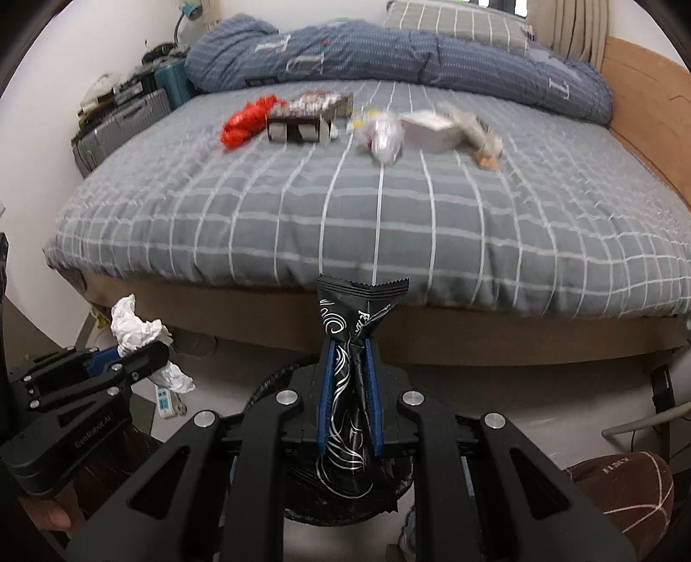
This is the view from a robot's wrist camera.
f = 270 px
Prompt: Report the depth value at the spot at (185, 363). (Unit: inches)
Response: 26.7 inches

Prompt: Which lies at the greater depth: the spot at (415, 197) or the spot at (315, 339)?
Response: the spot at (315, 339)

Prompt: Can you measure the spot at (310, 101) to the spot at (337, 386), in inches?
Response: 16.9 inches

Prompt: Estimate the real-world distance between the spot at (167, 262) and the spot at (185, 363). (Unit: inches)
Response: 22.6 inches

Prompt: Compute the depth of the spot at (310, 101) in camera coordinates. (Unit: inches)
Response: 14.2 inches

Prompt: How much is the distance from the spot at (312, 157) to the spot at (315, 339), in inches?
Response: 10.1 inches

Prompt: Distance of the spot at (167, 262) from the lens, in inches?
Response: 10.5 inches

